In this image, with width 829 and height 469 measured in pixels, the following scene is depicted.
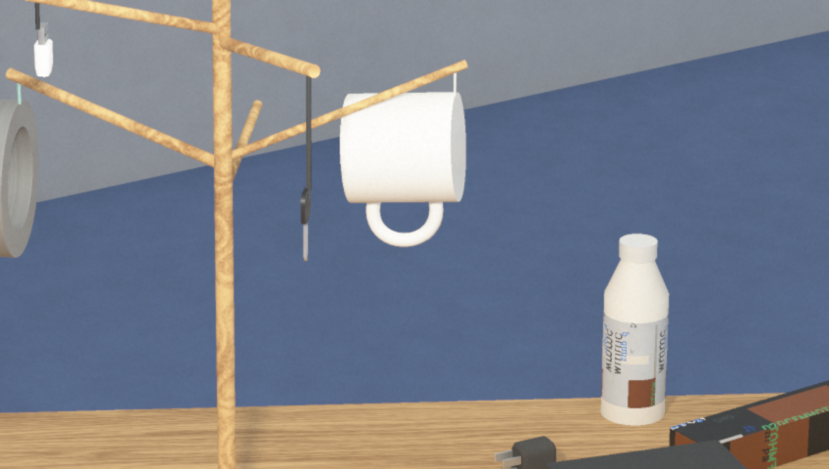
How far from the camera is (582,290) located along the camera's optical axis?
4750 millimetres

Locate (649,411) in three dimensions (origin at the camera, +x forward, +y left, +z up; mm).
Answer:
(2824, -188, -142)

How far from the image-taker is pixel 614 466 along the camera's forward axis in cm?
257.1

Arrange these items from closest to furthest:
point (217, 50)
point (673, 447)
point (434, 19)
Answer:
point (217, 50)
point (673, 447)
point (434, 19)

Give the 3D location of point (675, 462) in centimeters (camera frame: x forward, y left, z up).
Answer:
(257.8, -19.1, -16.7)

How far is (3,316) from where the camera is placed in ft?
15.255

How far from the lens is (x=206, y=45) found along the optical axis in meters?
5.126

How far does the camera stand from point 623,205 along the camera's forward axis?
505.2cm

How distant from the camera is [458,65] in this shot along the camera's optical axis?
2483 millimetres

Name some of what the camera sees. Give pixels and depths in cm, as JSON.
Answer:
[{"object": "bottle", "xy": [634, 336], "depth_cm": 279.7}, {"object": "key", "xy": [305, 217], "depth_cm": 235.6}]

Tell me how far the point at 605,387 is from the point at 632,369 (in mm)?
33

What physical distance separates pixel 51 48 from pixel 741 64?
3413 millimetres

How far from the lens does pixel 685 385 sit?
4457 mm

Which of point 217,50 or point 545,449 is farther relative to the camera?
point 545,449

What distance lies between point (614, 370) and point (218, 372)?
0.412 metres

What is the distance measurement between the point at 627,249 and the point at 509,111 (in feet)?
8.693

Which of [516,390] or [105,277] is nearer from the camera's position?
[516,390]

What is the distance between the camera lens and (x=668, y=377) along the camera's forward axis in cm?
447.9
